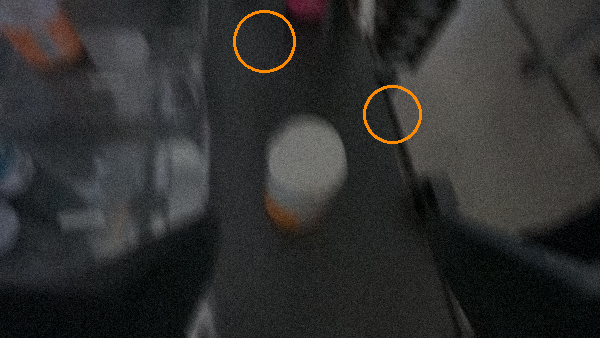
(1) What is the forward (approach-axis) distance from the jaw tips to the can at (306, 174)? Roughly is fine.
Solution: About 13 cm
